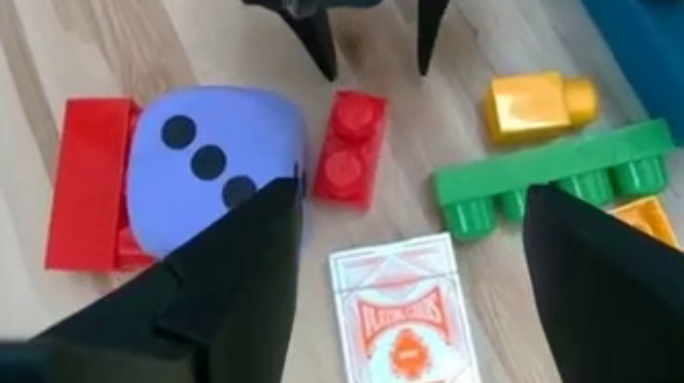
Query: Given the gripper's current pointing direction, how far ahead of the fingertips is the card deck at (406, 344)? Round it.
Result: about 18 centimeters
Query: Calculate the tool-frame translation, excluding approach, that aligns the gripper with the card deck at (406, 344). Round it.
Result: right: 2 centimeters; down: 19 centimeters
